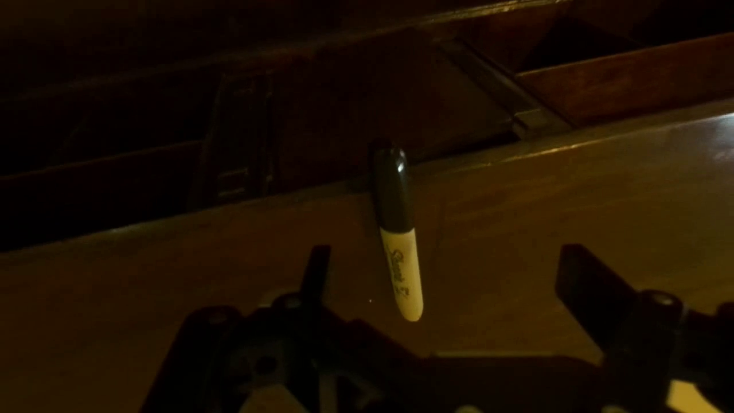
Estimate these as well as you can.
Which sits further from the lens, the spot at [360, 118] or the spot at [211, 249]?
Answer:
The spot at [360, 118]
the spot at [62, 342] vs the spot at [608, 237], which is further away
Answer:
The spot at [608, 237]
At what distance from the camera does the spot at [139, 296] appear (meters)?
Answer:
About 0.23 metres
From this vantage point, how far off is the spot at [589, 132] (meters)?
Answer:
About 0.24 metres
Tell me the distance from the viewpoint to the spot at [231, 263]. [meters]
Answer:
About 0.23 metres
